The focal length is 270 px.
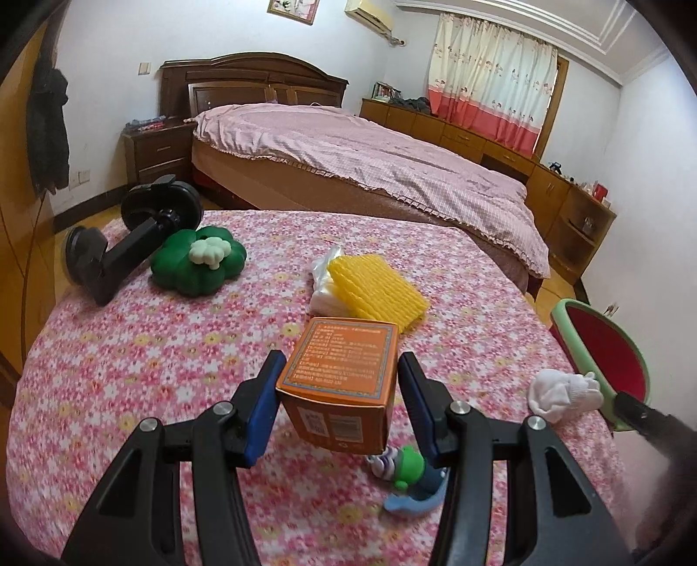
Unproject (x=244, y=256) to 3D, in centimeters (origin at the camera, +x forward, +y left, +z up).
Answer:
(24.5, 9.7, 3.1)

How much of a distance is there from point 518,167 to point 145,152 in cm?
334.9

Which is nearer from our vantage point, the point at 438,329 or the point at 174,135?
the point at 438,329

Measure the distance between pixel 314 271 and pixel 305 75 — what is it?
8.783 ft

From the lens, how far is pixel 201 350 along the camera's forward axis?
17.0cm

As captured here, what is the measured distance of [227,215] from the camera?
0.322 meters

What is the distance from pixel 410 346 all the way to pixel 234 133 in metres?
1.460

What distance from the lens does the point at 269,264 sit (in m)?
0.262

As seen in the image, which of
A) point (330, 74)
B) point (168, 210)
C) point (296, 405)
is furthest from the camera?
point (330, 74)

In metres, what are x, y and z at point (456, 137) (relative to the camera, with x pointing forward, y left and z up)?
(2.549, -1.279, 1.732)

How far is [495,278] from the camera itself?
332 millimetres

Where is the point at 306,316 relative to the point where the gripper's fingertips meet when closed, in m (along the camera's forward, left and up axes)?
(0.087, 0.031, 0.012)

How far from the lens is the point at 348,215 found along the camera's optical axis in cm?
37.7

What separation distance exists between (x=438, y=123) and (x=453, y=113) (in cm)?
28.9

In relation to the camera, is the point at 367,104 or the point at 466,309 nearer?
the point at 466,309

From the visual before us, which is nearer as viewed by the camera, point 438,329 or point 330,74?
point 438,329

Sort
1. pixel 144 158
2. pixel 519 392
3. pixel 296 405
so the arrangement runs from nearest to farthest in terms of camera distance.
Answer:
pixel 296 405
pixel 519 392
pixel 144 158

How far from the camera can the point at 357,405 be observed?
8.7cm

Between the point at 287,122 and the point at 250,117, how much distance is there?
24.5 cm

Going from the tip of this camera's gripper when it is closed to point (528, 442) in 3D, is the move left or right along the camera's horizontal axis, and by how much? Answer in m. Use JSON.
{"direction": "right", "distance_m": 0.054}

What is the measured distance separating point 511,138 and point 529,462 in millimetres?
3566

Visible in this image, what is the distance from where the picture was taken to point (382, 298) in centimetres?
21.3

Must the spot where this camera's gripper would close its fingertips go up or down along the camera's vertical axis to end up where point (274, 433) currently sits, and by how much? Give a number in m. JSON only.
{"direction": "down", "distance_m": 0.052}

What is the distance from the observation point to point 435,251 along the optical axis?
0.355 meters

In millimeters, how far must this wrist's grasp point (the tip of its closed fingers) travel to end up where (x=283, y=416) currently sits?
61

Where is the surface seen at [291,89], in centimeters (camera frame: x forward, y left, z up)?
(192.5, 49.1, 181.7)

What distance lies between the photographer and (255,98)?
168.0cm
